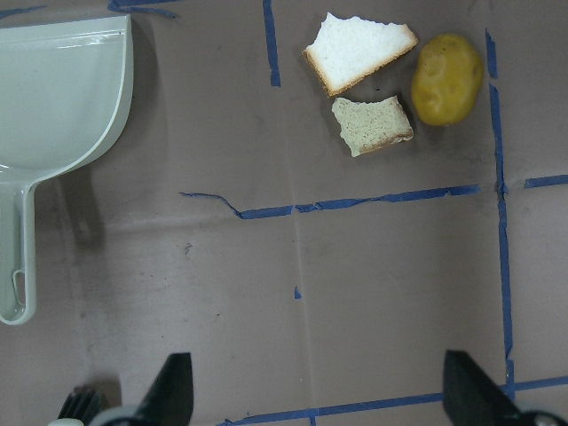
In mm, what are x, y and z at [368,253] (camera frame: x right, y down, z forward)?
(94, 46, 467)

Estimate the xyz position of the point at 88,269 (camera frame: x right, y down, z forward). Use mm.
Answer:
(-220, 63, 460)

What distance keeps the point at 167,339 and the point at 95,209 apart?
16.6cm

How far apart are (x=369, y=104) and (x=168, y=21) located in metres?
0.230

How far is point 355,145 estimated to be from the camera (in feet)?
1.445

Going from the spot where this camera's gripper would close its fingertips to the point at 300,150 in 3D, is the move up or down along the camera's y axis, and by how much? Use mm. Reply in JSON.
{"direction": "up", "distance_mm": 126}

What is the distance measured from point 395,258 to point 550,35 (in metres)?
0.297

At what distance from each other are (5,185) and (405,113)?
408mm

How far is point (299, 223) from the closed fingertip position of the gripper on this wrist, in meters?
0.305

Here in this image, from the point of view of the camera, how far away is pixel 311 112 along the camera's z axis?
1.476ft

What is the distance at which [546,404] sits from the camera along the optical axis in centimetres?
49.2

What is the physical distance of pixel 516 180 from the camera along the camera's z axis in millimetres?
464

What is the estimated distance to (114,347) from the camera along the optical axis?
0.470m

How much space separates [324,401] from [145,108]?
15.29 inches

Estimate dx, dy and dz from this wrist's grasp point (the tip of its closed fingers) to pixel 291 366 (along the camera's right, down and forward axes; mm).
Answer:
(-5, 121, 318)

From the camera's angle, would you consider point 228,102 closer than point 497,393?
No

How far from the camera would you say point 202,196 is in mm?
455

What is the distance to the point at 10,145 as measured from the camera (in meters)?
0.443

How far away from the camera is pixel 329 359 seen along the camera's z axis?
0.478 meters

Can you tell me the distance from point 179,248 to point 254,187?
0.107 m

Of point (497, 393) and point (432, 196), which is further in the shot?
point (432, 196)

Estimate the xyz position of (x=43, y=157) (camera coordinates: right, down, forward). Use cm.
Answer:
(-26.3, -6.0, 44.5)

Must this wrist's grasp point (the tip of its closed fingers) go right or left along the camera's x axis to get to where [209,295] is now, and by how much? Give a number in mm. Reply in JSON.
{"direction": "left", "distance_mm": 98}

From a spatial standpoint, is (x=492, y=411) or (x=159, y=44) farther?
(x=159, y=44)

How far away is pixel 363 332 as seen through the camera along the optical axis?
18.75 inches
